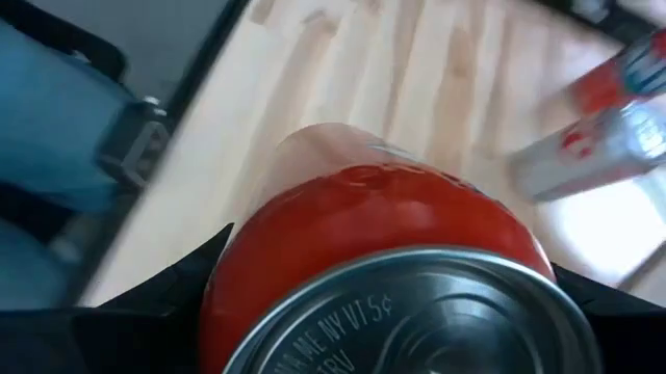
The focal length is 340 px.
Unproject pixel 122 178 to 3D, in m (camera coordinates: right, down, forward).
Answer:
(-0.147, -0.003, 0.236)

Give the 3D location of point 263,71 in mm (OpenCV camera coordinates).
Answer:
(-68, -113, 342)

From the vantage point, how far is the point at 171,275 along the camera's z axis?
0.071m

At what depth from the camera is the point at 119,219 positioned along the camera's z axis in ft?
0.870

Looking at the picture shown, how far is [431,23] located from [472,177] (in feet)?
0.674

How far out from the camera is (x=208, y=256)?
0.265 ft

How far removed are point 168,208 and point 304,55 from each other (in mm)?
207

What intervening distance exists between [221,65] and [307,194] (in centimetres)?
30.9

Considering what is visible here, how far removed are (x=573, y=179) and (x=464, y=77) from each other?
0.559 ft

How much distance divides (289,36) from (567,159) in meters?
0.300

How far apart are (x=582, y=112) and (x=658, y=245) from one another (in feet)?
0.598

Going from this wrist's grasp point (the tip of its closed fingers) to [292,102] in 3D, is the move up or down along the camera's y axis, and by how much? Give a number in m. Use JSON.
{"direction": "up", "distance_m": 0.100}

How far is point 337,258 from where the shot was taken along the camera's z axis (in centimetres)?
5.5

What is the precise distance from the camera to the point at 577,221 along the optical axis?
38.3 cm

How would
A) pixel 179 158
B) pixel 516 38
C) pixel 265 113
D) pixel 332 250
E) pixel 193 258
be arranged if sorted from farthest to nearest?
pixel 516 38 → pixel 265 113 → pixel 179 158 → pixel 193 258 → pixel 332 250

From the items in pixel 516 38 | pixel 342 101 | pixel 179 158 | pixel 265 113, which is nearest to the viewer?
pixel 179 158

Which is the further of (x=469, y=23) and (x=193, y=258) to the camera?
(x=469, y=23)

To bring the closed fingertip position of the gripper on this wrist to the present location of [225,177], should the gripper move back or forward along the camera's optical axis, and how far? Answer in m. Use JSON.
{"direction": "forward", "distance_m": 0.189}

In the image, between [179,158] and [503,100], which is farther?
[503,100]

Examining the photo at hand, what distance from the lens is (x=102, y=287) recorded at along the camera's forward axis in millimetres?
250

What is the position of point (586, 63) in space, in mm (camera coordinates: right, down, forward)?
(363, -170, 476)

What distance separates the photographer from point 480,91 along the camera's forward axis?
0.408 meters

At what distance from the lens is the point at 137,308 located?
0.191 ft

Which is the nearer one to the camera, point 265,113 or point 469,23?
point 265,113

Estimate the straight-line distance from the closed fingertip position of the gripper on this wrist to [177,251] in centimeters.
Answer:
21.3

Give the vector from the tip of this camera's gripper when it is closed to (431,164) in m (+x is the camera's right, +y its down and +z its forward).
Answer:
(0.095, -0.038, 0.248)

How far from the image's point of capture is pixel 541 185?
13.64 inches
